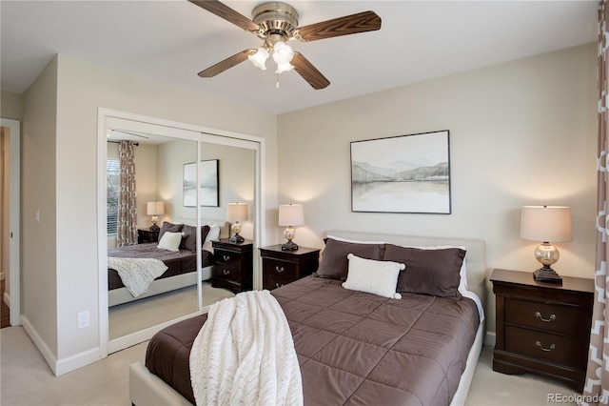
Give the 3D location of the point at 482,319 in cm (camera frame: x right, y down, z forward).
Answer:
(152, 99, 261)

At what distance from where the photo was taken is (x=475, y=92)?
113 inches

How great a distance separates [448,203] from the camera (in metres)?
3.01

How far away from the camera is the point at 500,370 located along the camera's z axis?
2373 millimetres

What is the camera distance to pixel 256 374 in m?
1.34

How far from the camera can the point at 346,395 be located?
4.17 feet

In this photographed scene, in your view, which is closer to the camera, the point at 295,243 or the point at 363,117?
the point at 363,117

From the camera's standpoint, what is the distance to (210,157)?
363 cm

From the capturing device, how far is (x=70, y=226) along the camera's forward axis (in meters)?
2.52

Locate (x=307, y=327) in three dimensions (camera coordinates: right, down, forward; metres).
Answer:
(0.02, 0.78, 1.93)

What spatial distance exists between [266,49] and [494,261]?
262 centimetres

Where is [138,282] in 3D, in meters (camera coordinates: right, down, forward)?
(-1.66, 0.80, 3.08)

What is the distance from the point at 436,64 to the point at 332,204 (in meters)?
1.86

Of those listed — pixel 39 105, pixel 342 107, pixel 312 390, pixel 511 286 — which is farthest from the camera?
pixel 342 107

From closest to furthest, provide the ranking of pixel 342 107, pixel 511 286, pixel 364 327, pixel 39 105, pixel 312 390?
pixel 312 390 < pixel 364 327 < pixel 511 286 < pixel 39 105 < pixel 342 107

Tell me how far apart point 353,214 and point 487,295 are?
61.1 inches

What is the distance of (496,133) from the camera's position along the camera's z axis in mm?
2773

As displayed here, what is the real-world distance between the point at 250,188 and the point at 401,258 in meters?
2.24

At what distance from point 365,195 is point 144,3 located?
8.61 feet

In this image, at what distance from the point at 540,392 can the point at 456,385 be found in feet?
3.42

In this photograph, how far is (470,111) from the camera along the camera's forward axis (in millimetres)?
2895

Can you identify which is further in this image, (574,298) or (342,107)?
(342,107)

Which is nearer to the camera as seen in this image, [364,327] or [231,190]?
[364,327]
